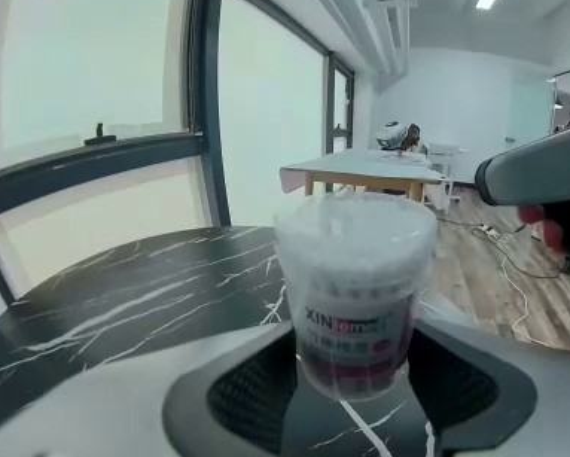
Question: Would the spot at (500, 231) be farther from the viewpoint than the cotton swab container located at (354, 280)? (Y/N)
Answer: Y

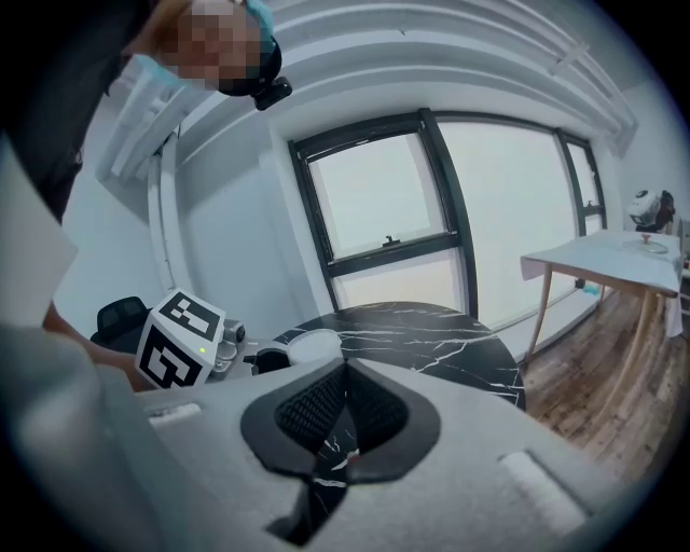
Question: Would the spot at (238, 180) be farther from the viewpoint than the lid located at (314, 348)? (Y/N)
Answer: Y

